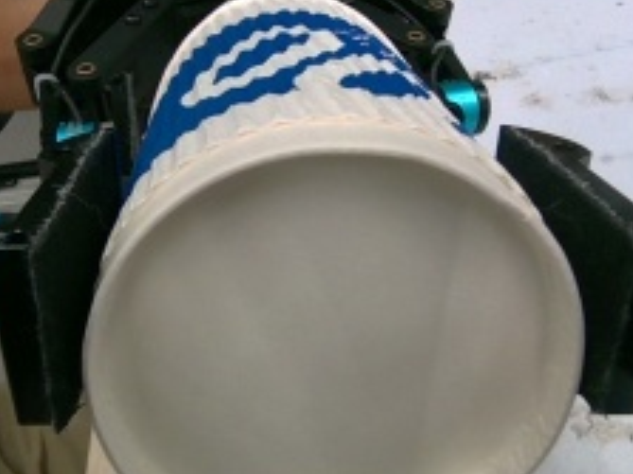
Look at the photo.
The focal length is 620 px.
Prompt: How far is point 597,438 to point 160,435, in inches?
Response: 7.5 in

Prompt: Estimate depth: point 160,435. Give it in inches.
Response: 3.2 in

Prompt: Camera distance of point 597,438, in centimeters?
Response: 22.5 cm

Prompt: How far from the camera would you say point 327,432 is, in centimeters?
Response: 8.1 cm

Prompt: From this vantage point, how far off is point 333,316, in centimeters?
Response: 7.4 cm

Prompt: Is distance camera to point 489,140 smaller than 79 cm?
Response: yes

